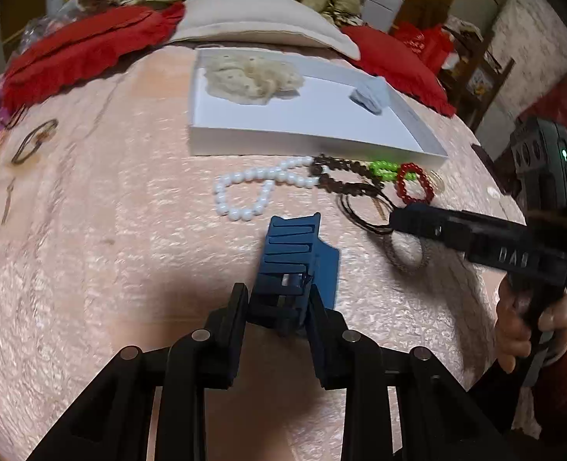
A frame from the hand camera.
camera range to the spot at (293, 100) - 27.7 cm
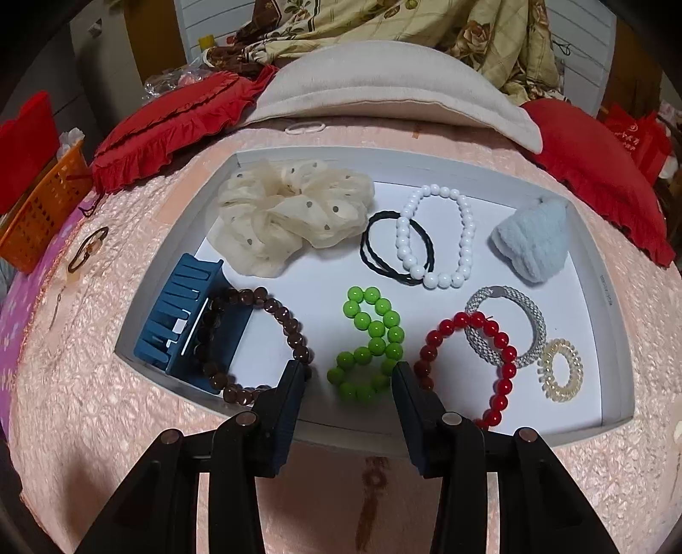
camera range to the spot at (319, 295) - 16.1 cm
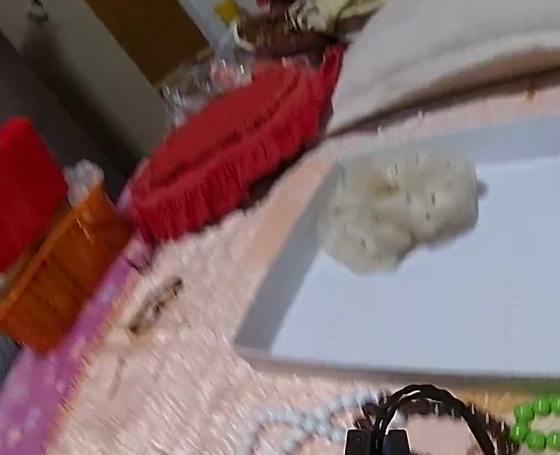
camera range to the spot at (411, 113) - 48.1 cm
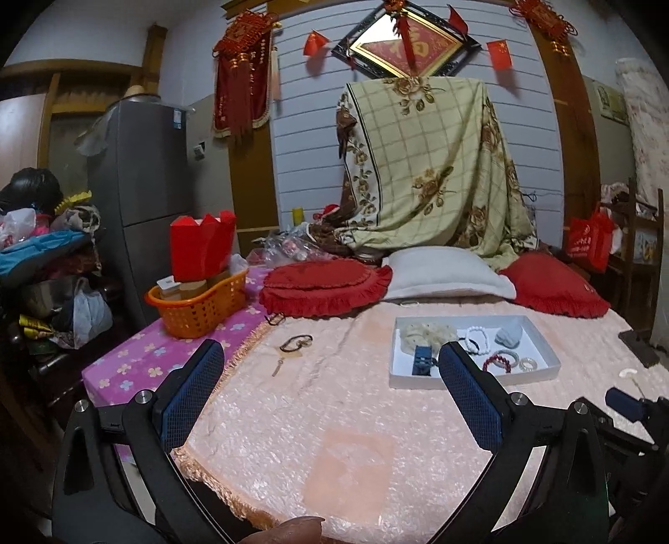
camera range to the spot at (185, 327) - 58.4 cm
